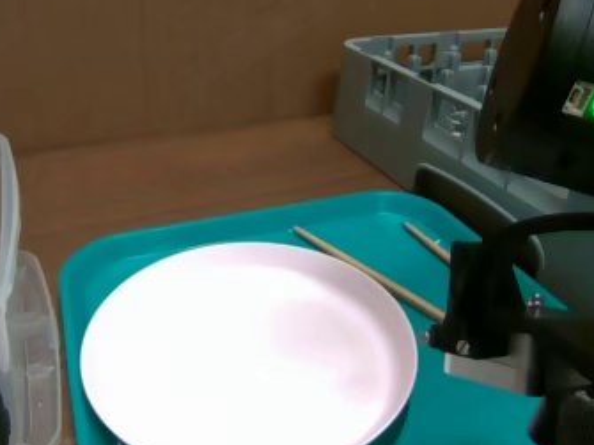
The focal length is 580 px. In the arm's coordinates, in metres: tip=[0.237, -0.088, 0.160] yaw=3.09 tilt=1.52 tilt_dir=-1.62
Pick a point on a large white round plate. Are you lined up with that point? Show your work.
Large white round plate: at (250, 355)
Going straight down, the gripper lands: below the picture
Error right in the picture ≈ -0.012 m
Error up in the picture ≈ 0.188 m
Picture right, in the arm's axes = (cos(yaw), sin(yaw)) = (cos(3.09), sin(3.09)) = (-0.999, 0.052)
Picture up, in the arm's axes = (-sin(yaw), cos(yaw)) = (-0.052, -0.999)
Move = error right * picture right + error up * picture up = -0.012 * (-0.999, 0.052) + 0.188 * (-0.052, -0.999) = (0.002, -0.188) m
New position = tip + move = (0.237, -0.088) + (0.002, -0.188) = (0.239, -0.276) m
Distance to move = sqrt(0.002^2 + (-0.188)^2) = 0.188 m
Lined up (within 0.02 m)? 0.188 >= 0.02, so no
